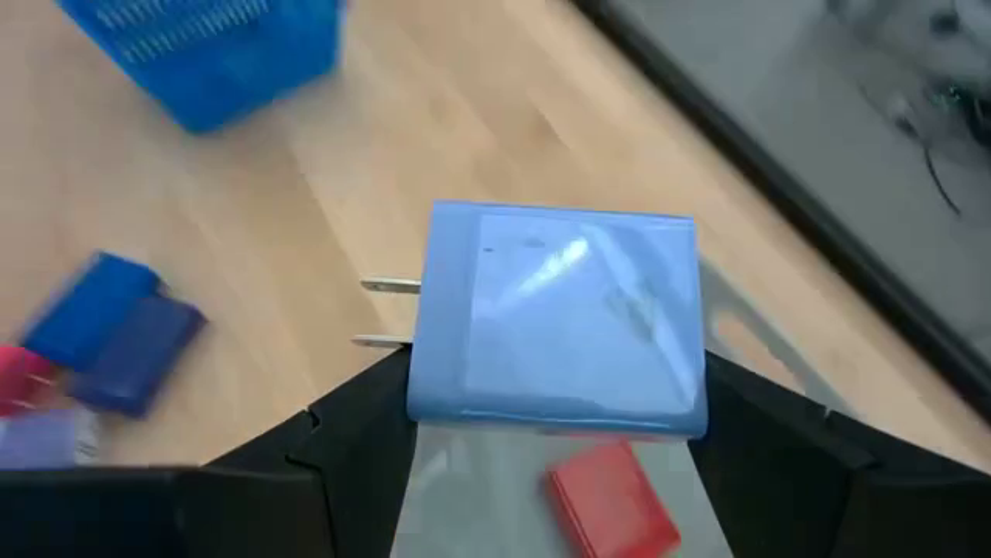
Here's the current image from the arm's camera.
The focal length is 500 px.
For the light blue plug block seen at (559, 338), the width is 0.054 m.
